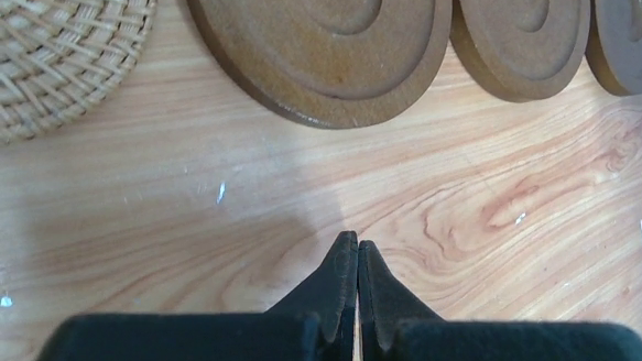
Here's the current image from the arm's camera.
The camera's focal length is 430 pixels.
Operator: how much left or right till im lined up with the woven tan coaster near (x=66, y=12)
A. left: 8 cm
B. right: 8 cm
Robot: A.
Operator: Would the hand remain short of the woven tan coaster near (x=66, y=12) following a 5 cm forward move along its axis?
A. Yes
B. No
Robot: B.
